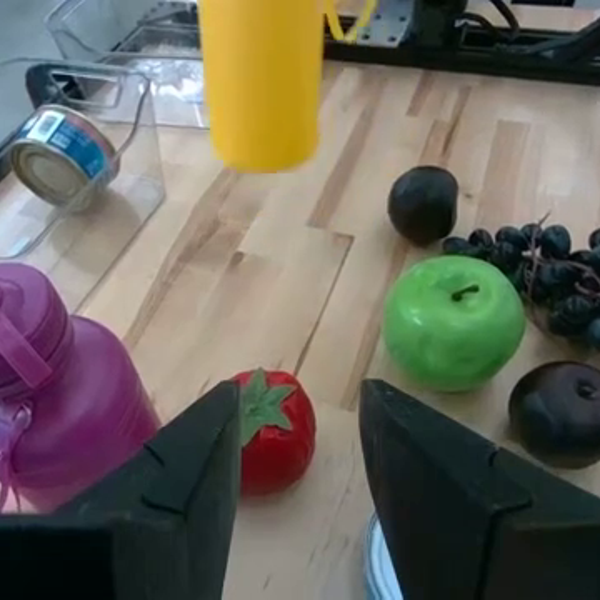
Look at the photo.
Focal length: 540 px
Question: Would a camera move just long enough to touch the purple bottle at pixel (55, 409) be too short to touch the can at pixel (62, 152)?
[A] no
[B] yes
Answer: [B]

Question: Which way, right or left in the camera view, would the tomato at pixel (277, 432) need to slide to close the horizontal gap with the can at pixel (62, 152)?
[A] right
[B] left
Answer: [B]

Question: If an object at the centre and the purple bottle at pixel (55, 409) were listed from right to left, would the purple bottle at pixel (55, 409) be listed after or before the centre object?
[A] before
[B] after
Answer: [B]

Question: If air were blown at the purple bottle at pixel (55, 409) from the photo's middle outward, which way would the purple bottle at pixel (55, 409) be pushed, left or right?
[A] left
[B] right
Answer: [A]

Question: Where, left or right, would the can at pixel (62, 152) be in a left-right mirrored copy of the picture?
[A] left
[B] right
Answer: [B]

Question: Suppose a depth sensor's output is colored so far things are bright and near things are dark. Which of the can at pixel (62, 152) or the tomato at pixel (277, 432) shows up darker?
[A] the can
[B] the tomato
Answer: [B]

